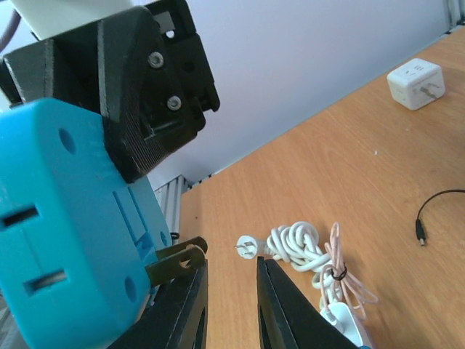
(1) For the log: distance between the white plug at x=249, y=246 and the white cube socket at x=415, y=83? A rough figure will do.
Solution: Around 357 mm, point to point.
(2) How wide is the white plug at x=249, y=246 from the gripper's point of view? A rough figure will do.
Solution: 40 mm wide.
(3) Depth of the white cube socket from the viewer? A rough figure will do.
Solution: I'd say 437 mm.
